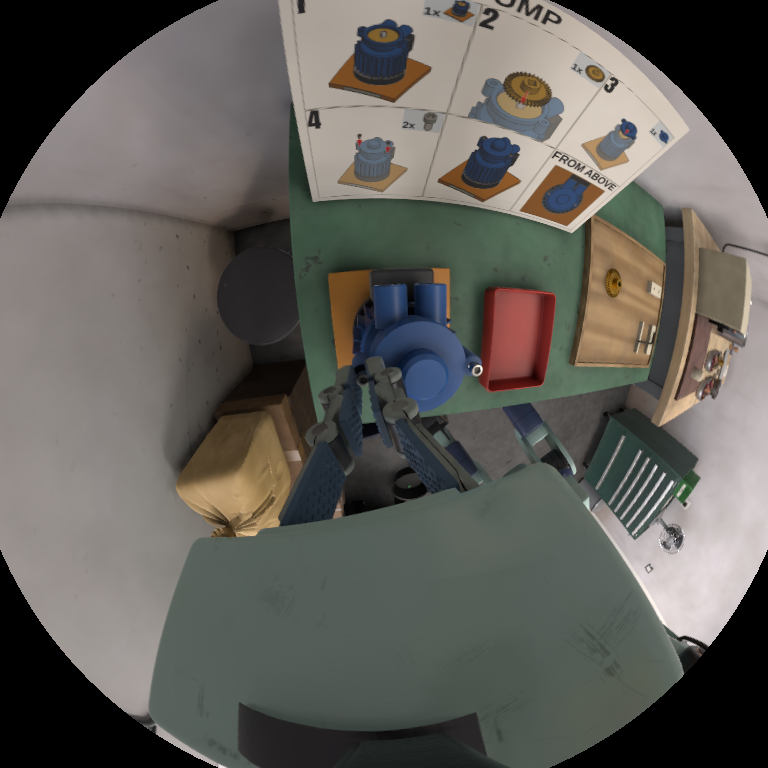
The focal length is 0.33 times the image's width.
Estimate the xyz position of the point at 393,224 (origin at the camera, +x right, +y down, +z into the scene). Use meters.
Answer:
(0.013, -0.212, 0.289)

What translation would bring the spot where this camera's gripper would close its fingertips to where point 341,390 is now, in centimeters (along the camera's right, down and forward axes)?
(-1.1, 0.1, -2.3)

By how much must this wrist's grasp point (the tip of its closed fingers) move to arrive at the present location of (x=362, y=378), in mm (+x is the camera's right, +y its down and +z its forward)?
(-2, -6, 14)

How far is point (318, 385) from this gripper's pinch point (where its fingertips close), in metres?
0.222

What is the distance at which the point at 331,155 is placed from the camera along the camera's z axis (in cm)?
18.8

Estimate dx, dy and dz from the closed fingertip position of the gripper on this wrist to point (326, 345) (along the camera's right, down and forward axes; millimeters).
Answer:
(-68, -57, 181)

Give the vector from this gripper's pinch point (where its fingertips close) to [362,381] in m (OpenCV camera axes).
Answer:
(-0.002, -0.004, 0.015)

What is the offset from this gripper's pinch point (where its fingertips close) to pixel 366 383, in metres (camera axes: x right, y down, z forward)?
(0.001, -0.003, 0.012)

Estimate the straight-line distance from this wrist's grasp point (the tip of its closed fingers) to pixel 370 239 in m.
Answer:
0.230

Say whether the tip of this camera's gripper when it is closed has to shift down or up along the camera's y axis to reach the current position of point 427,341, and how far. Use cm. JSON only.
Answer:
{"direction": "up", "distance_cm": 3.4}

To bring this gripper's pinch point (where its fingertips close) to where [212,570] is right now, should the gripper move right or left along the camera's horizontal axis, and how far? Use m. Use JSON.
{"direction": "left", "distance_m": 0.025}

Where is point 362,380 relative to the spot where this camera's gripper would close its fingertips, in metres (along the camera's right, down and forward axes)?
(-0.002, -0.005, 0.014)

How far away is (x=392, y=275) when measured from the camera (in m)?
0.216

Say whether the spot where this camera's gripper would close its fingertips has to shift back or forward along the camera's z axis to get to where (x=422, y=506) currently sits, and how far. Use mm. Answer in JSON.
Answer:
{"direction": "back", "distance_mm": 125}

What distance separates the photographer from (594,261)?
12.21 inches

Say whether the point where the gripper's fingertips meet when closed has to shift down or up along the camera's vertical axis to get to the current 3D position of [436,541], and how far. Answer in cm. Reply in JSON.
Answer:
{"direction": "down", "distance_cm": 2.4}

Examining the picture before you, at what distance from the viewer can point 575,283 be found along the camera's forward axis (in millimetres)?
339
